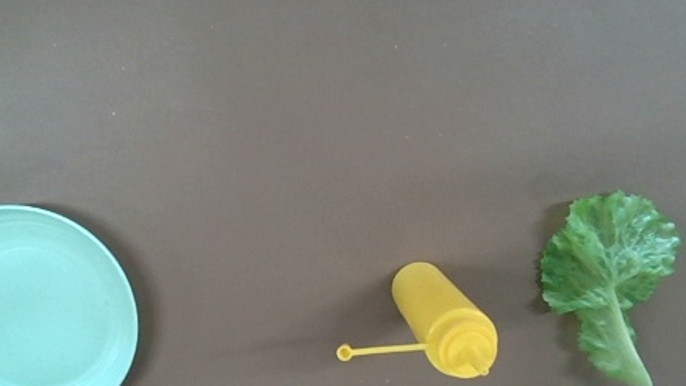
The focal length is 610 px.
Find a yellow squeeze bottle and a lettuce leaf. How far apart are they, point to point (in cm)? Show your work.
Yellow squeeze bottle: at (455, 333), depth ≈ 38.6 cm
Lettuce leaf: at (603, 263), depth ≈ 50.7 cm
Difference in the image plane ≈ 16.2 cm
Depth difference = 50.7 - 38.6 = 12.1 cm
Distance = √(difference in the image plane² + depth difference²) = √(16.2² + 12.1²) = 20.2 cm
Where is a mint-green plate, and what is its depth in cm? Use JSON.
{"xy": [17, 305], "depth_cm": 52.6}
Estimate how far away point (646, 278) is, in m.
0.516
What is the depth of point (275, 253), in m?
0.525
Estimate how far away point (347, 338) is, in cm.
54.0
